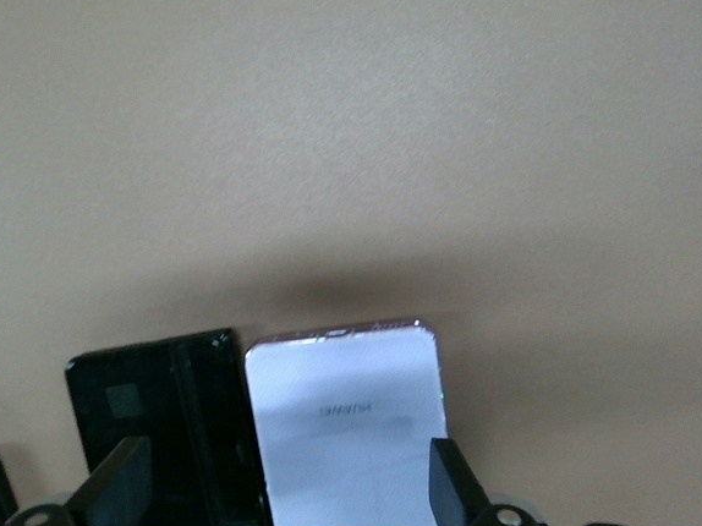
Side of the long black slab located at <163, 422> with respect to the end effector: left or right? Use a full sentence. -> To line up with the long black slab located at <163, 422>, the gripper must shift left.
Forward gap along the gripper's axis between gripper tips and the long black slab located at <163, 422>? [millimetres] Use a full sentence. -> Projected onto the approach axis, the distance from the fingertips to the long black slab located at <163, 422> comes to 28 mm.
